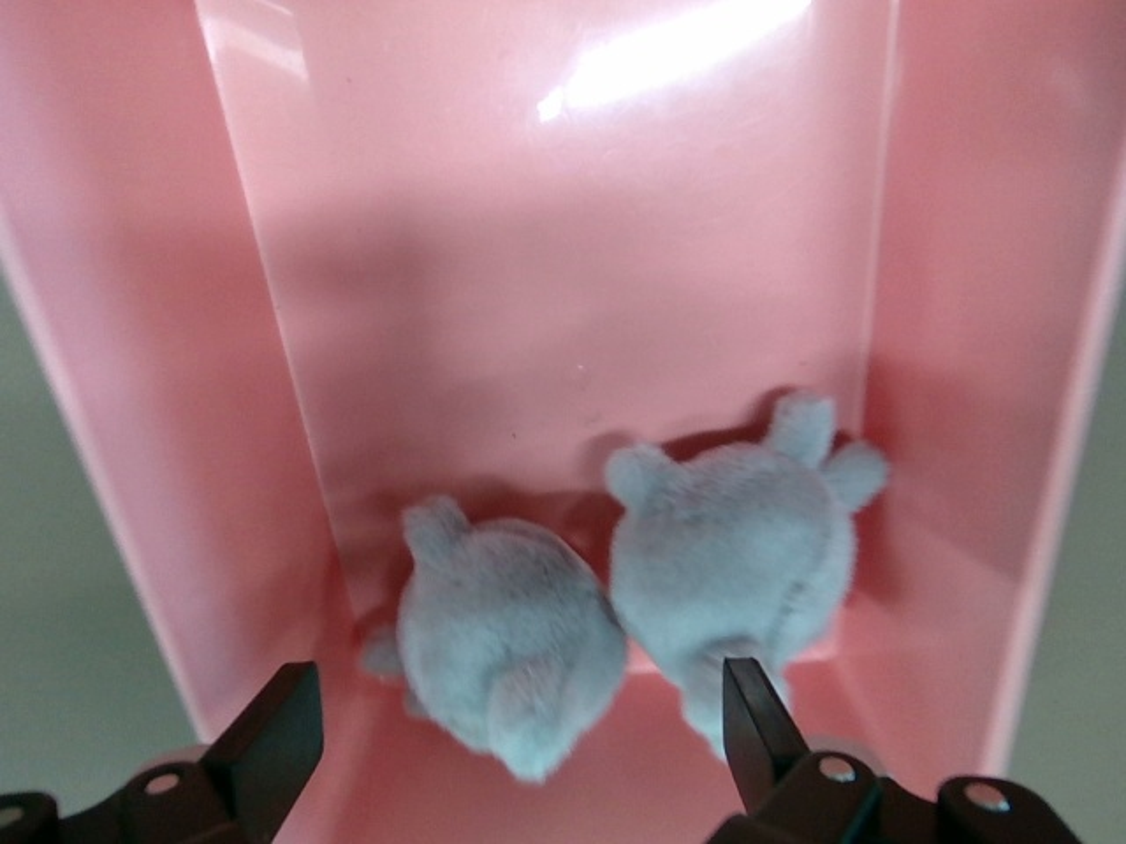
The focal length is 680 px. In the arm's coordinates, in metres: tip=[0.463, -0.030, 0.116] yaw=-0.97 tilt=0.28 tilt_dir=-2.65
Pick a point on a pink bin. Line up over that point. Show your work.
Pink bin: at (349, 259)
Where the gripper would land: (546, 458)
Offset right in the picture: about -0.067 m
Offset up in the picture: about 0.080 m
Picture right, in the arm's axes = (cos(yaw), sin(yaw)) = (cos(-0.97), sin(-0.97)) = (0.565, -0.825)
Picture up, in the arm's axes = (-sin(yaw), cos(yaw)) = (0.825, 0.565)
Move = offset right * picture right + offset up * picture up = -0.067 * (0.565, -0.825) + 0.080 * (0.825, 0.565) = (0.028, 0.100) m
New position = tip + move = (0.463, -0.030) + (0.028, 0.100) = (0.491, 0.070) m
Length of the move = sqrt(0.028^2 + 0.100^2) = 0.104 m
Lined up before the move (within 0.02 m)? 0.104 >= 0.02, so no
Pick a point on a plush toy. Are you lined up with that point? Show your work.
Plush toy: at (732, 552)
Where the gripper would land: (546, 458)
Offset right in the picture: about 0.063 m
Offset up in the picture: about -0.004 m
Picture right, in the arm's axes = (cos(yaw), sin(yaw)) = (cos(-0.97), sin(-0.97)) = (0.565, -0.825)
Picture up, in the arm's axes = (-sin(yaw), cos(yaw)) = (0.825, 0.565)
Move = offset right * picture right + offset up * picture up = 0.063 * (0.565, -0.825) + (-0.004) * (0.825, 0.565) = (0.032, -0.054) m
New position = tip + move = (0.463, -0.030) + (0.032, -0.054) = (0.495, -0.084) m
Length of the move = sqrt(0.032^2 + (-0.054)^2) = 0.063 m
Lined up (within 0.02 m)? 0.063 >= 0.02, so no
